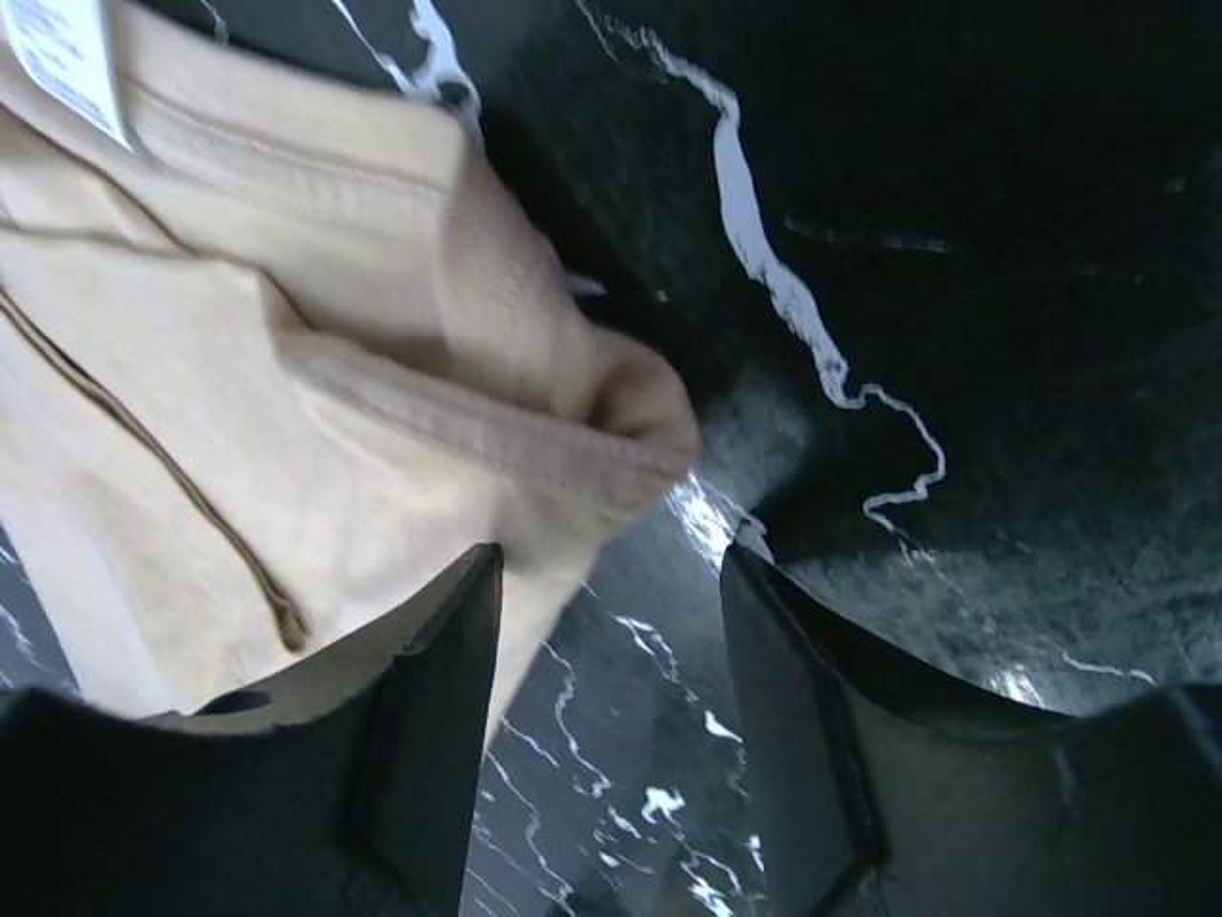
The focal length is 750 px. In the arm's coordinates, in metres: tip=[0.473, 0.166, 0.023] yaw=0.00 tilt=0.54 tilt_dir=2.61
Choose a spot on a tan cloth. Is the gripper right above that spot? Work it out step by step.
Tan cloth: at (302, 367)
Spot straight below the gripper: (639, 526)
Error right in the image ≈ -0.064 m
Error up in the image ≈ 0.033 m
Image right, in the arm's axes = (cos(yaw), sin(yaw)) = (cos(0.00), sin(0.00)) = (1.000, 0.000)
Image up, in the arm's axes = (-sin(yaw), cos(yaw)) = (0.000, 1.000)
Move = error right · image right + error up · image up = -0.064 · (1.000, 0.000) + 0.033 · (0.000, 1.000) = (-0.064, 0.033) m
Goal = tip + move = (0.473, 0.166) + (-0.064, 0.033) = (0.409, 0.199) m
Length of the move = √((-0.064)² + 0.033²) = 0.072 m
Lined up (within 0.02 m)? 0.072 ≥ 0.02, so no
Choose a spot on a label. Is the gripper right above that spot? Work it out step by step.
Label: at (58, 37)
Spot straight below the gripper: (639, 526)
Error right in the image ≈ -0.114 m
Error up in the image ≈ 0.089 m
Image right, in the arm's axes = (cos(yaw), sin(yaw)) = (cos(0.00), sin(0.00)) = (1.000, 0.000)
Image up, in the arm's axes = (-sin(yaw), cos(yaw)) = (0.000, 1.000)
Move = error right · image right + error up · image up = -0.114 · (1.000, 0.000) + 0.089 · (0.000, 1.000) = (-0.114, 0.089) m
Goal = tip + move = (0.473, 0.166) + (-0.114, 0.089) = (0.359, 0.255) m
Length of the move = √((-0.114)² + 0.089²) = 0.145 m
Lined up (within 0.02 m)? 0.145 ≥ 0.02, so no
